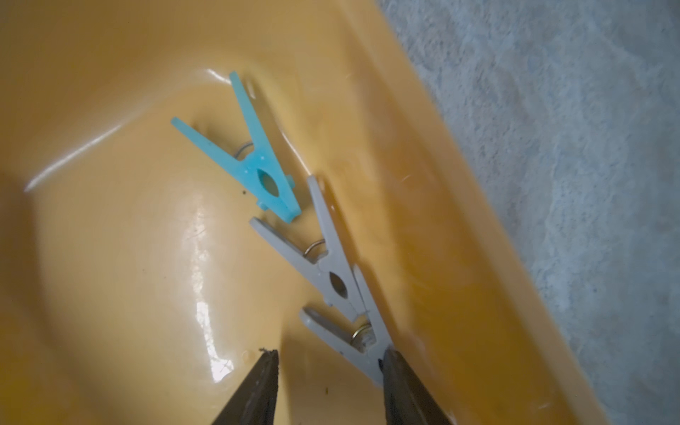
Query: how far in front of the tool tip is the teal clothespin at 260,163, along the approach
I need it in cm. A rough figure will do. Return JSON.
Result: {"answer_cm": 3}
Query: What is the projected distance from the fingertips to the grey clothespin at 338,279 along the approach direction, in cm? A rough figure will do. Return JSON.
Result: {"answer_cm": 2}
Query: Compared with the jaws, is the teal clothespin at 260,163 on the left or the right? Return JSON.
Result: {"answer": "left"}
